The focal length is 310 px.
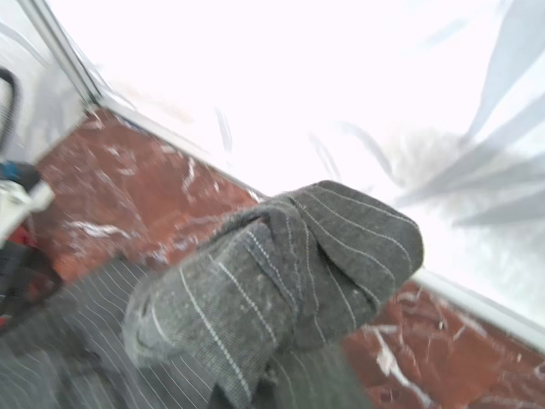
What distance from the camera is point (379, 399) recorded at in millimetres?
382

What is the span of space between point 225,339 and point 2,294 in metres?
0.32

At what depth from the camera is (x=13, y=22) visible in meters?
0.50

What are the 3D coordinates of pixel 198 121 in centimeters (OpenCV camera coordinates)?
(-13.1, -13.6, 52.5)

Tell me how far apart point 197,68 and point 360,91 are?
232 mm

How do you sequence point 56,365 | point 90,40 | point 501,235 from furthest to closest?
1. point 90,40
2. point 56,365
3. point 501,235

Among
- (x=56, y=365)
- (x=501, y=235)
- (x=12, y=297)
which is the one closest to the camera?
(x=12, y=297)

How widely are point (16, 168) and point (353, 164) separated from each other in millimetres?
395

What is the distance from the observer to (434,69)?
26.0cm

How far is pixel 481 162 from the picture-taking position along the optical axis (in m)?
0.30

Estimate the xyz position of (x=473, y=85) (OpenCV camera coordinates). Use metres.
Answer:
(0.154, -0.087, 0.254)

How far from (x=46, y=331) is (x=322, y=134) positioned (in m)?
0.44

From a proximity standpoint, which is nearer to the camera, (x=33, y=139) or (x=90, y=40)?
(x=90, y=40)

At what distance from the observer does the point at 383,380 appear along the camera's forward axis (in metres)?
0.39

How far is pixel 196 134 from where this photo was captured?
0.56 m

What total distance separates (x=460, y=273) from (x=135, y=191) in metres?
0.50

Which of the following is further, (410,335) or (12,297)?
(410,335)

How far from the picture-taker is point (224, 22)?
13.10 inches

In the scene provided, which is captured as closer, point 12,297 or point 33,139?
point 12,297

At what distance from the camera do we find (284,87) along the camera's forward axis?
1.180 feet

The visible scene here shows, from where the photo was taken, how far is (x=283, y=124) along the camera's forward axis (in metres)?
0.41

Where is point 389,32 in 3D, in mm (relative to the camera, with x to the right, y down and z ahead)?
(92, -131, 253)

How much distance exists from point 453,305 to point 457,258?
55 millimetres
